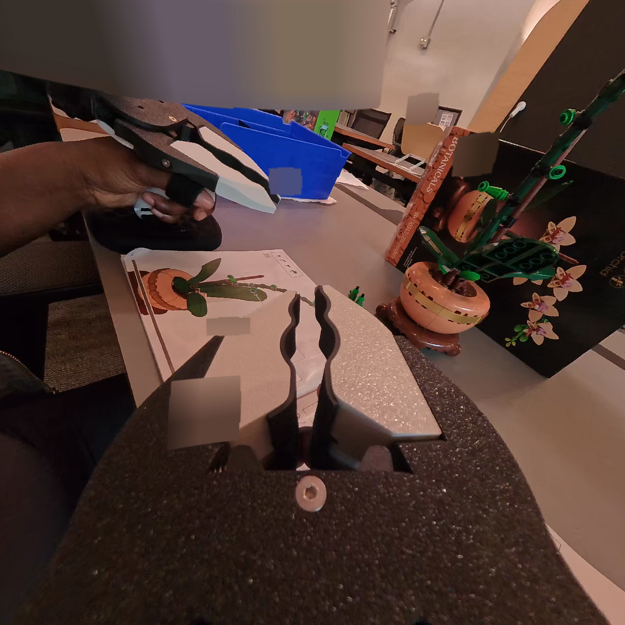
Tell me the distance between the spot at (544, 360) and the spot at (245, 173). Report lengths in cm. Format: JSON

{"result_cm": 38.3}

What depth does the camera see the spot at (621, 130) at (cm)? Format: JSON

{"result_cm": 30.7}

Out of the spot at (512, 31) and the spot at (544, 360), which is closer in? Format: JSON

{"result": "spot at (544, 360)"}

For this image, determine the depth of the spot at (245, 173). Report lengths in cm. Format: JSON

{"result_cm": 24.9}

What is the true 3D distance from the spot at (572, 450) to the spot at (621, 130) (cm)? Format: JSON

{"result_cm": 36.9}

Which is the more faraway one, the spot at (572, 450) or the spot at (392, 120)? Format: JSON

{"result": "spot at (392, 120)"}

